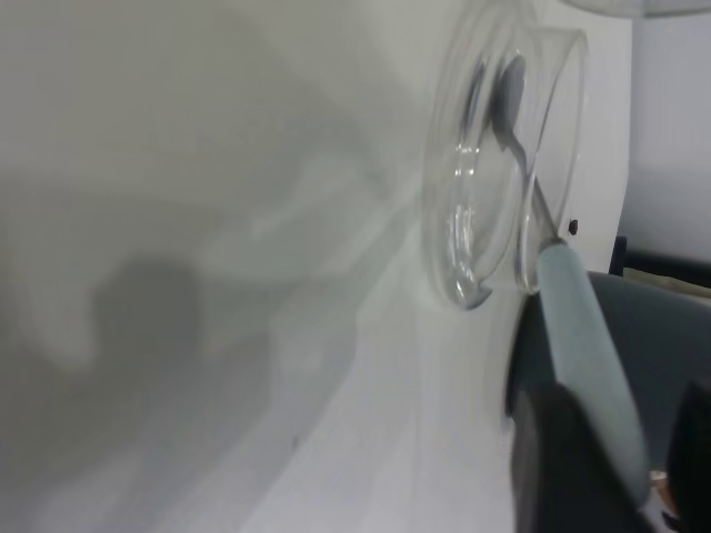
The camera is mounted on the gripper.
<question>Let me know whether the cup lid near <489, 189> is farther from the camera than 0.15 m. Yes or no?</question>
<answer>Yes</answer>
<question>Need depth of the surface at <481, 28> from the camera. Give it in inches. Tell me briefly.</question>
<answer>The estimated depth of the surface at <481, 28> from the camera is 7.4 in.</answer>
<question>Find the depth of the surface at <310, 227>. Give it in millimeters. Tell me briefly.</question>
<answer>Measured from the camera, the surface at <310, 227> is 128 mm away.</answer>
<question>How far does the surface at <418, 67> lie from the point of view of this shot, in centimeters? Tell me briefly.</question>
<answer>From the lens, the surface at <418, 67> is about 15.6 cm away.</answer>
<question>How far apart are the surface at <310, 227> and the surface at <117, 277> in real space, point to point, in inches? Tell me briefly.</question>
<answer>Straight-line distance, the surface at <310, 227> to the surface at <117, 277>: 1.9 in.</answer>
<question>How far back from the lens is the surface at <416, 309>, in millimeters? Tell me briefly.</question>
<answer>In camera coordinates, the surface at <416, 309> has a depth of 191 mm.</answer>
